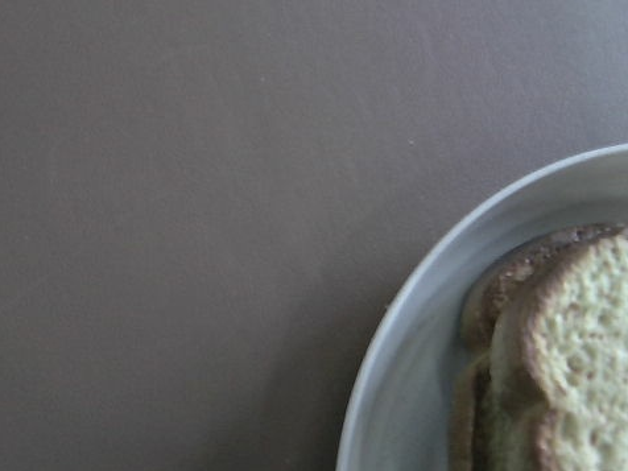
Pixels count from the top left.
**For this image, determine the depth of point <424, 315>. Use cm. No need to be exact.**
17 cm.

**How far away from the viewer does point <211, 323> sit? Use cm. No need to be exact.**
16 cm.

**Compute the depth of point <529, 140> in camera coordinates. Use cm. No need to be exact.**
19 cm.

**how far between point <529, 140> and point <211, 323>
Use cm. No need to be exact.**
11 cm.

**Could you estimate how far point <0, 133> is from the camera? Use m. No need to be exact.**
0.16 m.

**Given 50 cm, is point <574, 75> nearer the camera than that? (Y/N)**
Y.

